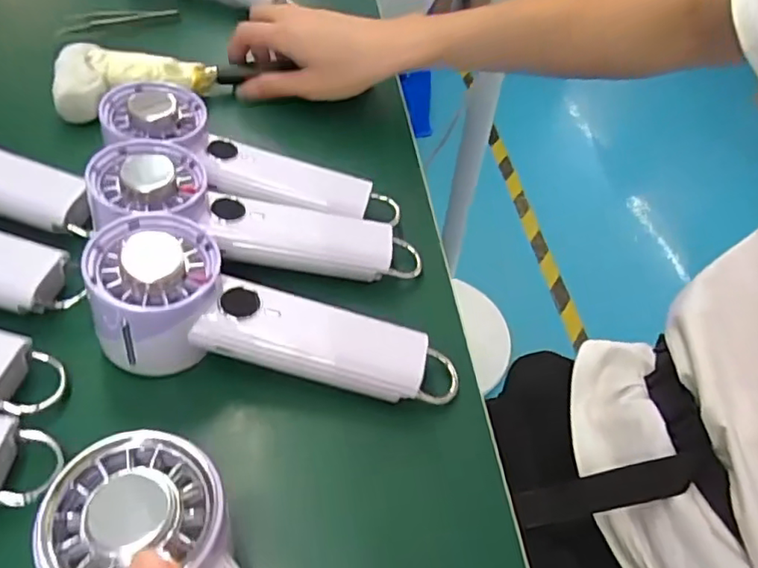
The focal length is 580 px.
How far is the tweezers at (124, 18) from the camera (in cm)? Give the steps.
Edge pixels: (60, 28), (178, 9)
Actual span across the view ≈ 11.0 cm
Span in pixels = √((178 − 60)² + (28 − 9)²) = 120 px
Distance from the camera = focal length × actual span ÷ span in pixels = 580 × 11.0 ÷ 120 = 53.2 cm
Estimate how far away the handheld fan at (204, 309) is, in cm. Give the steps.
Edge pixels: (92, 323), (450, 361)
Actual span across the view ≈ 19.1 cm
Span in pixels = √((450 − 92)² + (361 − 323)²) = 360 px
Distance from the camera = focal length × actual span ÷ span in pixels = 580 × 19.1 ÷ 360 = 30.8 cm
